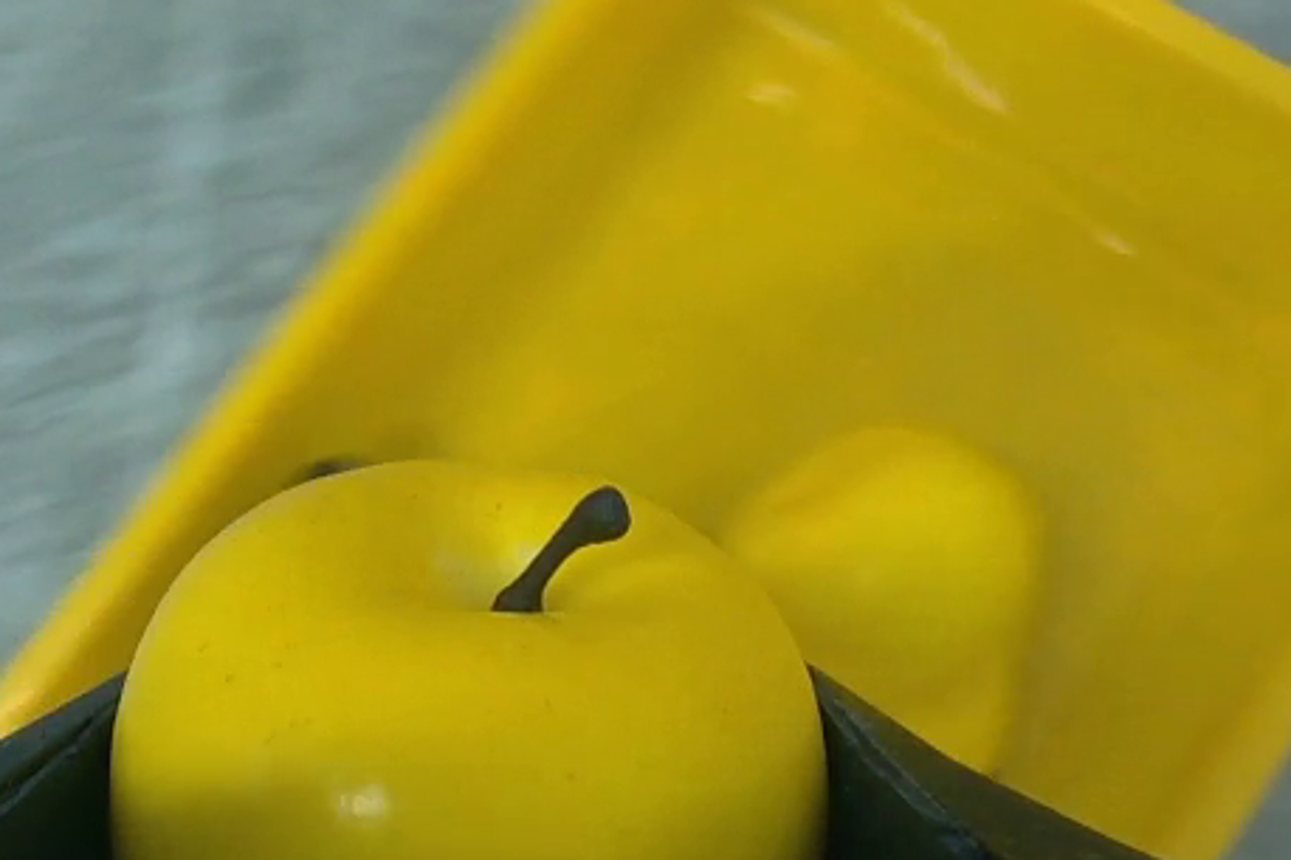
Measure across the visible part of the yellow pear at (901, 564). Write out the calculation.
True size ≈ 7.8 cm
Edges: (769, 482), (1022, 641)
Apparent size = √((1022 − 769)² + (641 − 482)²) = 299 px
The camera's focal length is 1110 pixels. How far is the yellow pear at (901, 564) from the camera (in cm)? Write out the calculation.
Depth = focal length × true size / apparent size = 1110 × 7.8 / 299 = 29.0 cm
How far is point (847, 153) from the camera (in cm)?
33.6
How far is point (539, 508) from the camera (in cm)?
12.7
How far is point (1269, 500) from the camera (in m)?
0.303
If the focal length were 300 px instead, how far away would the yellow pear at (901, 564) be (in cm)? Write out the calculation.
Depth = focal length × true size / apparent size = 300 × 7.8 / 299 = 7.8 cm
